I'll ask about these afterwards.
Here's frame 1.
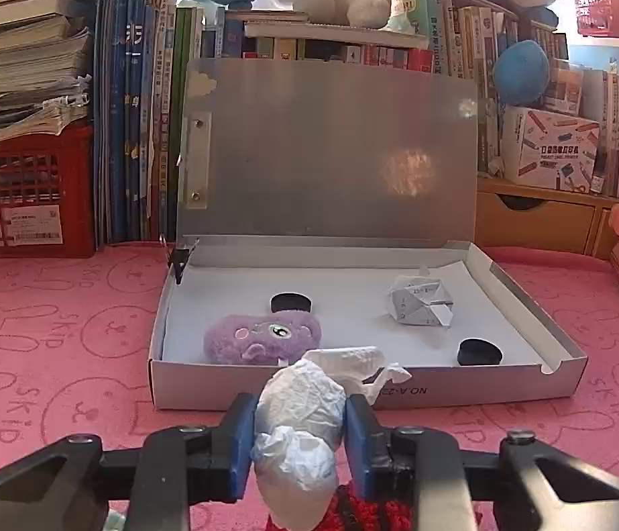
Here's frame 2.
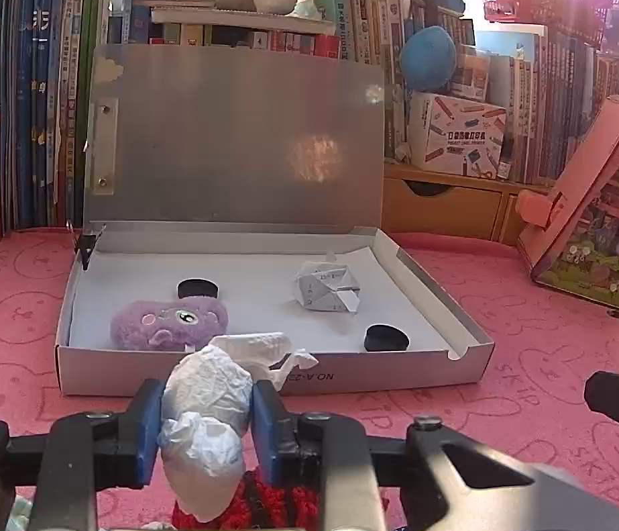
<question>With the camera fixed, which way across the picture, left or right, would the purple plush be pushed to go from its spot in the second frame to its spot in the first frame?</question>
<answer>right</answer>
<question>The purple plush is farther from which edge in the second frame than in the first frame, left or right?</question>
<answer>right</answer>
